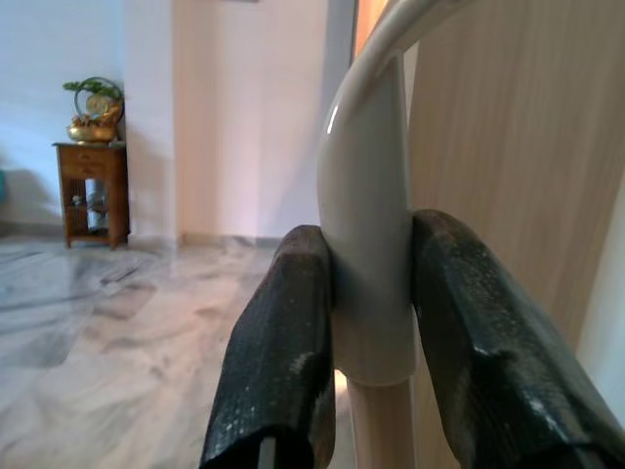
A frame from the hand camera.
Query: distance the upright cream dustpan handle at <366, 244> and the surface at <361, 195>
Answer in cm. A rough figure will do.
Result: 1 cm
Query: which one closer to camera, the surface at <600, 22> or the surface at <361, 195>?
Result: The surface at <361, 195>
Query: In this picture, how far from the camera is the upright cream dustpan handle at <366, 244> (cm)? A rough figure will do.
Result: 9 cm
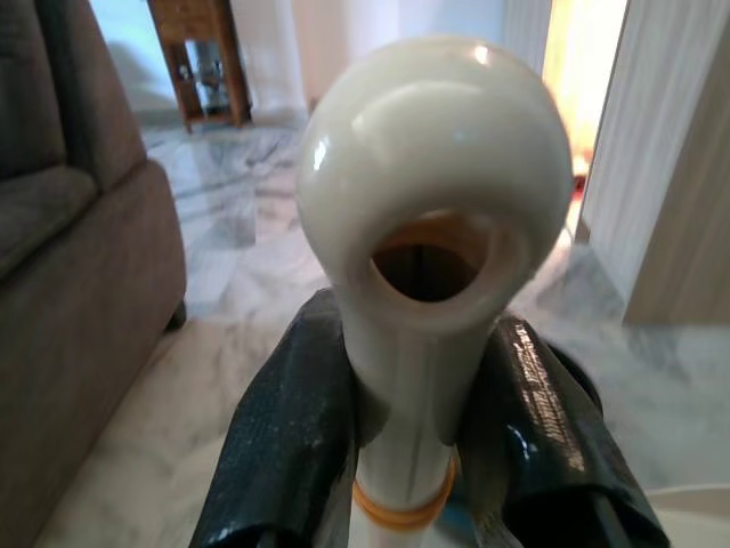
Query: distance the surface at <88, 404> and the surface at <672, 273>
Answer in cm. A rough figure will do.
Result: 121 cm
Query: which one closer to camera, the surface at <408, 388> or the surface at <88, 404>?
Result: The surface at <408, 388>
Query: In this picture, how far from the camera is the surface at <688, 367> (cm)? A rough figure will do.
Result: 101 cm
